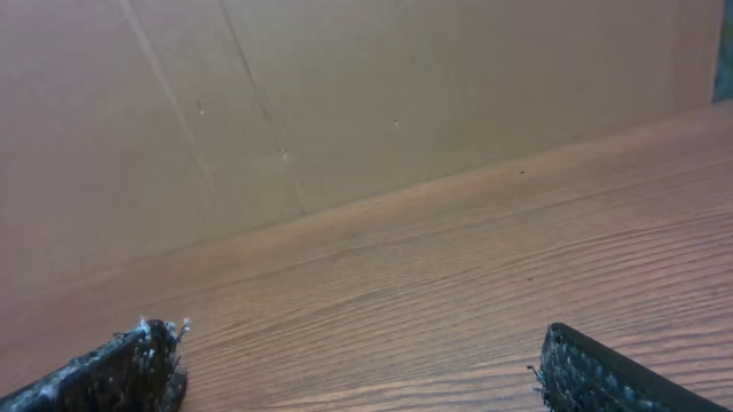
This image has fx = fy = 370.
Is it pixel 199,32 or pixel 621,191 that's farther from the camera?
Pixel 199,32
the camera and pixel 299,61 less than 0.4m apart? (Y/N)
N
does the camera sit more than 0.4m from pixel 657,112
(Y/N)
Y
I'm wondering how far pixel 420,125 is from pixel 621,191.
0.283m
